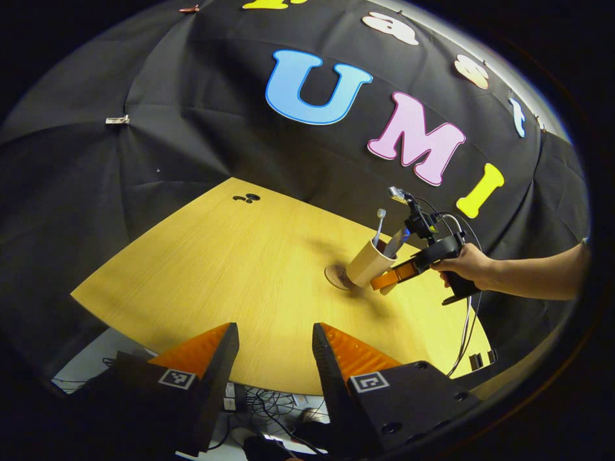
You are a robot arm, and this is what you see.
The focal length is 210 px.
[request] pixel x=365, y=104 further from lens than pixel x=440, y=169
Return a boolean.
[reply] False
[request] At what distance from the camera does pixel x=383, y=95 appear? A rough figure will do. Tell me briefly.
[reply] The distance from the camera to pixel x=383, y=95 is 537 mm.
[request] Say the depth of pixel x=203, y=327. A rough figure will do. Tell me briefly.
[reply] The distance between the lens and pixel x=203, y=327 is 248 mm.
